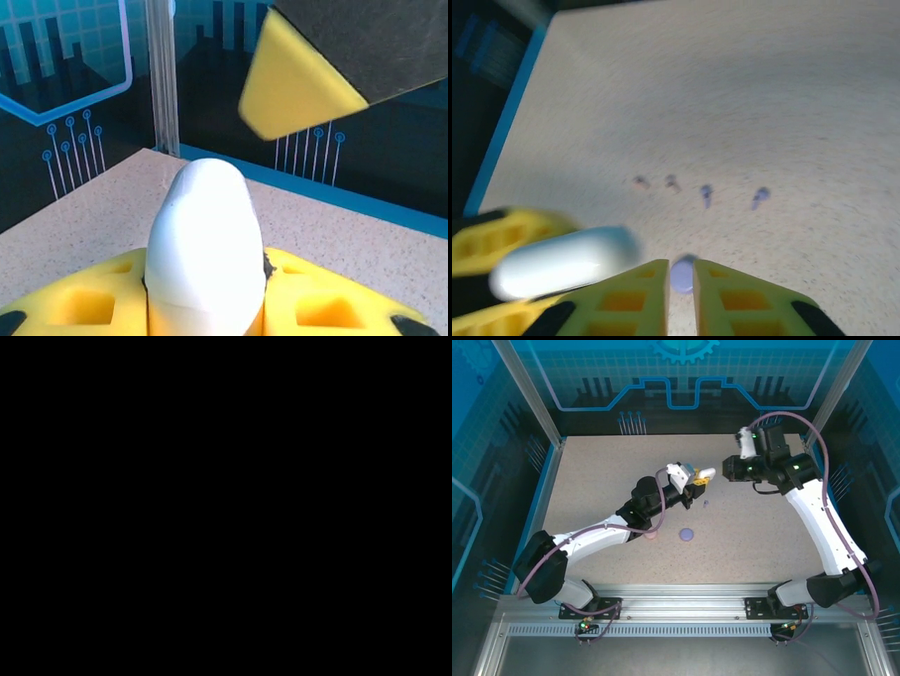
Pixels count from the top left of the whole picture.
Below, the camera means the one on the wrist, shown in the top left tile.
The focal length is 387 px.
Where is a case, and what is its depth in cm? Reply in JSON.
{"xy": [206, 235], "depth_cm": 6.3}
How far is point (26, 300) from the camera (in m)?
0.065
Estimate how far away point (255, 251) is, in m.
0.066
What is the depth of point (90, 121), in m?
0.690
